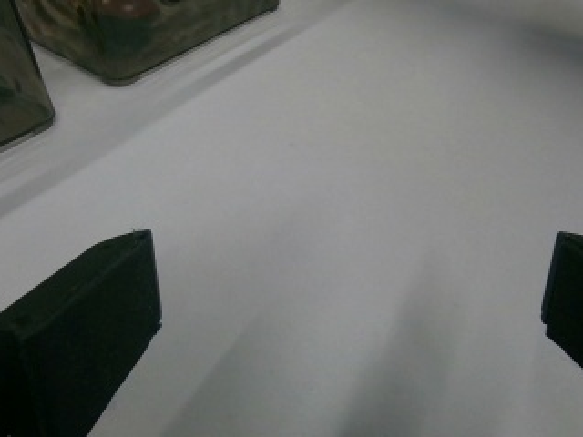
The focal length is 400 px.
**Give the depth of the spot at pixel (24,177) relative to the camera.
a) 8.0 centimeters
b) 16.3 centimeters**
b

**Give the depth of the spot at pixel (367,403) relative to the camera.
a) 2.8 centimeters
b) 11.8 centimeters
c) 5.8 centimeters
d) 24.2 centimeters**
b

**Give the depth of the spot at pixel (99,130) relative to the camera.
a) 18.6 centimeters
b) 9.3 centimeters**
a

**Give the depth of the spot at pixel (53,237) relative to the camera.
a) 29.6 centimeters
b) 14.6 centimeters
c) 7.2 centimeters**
b

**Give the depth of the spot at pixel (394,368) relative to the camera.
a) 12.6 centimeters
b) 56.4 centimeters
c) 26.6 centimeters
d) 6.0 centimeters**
a

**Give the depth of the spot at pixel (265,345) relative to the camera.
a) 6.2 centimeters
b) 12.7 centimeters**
b

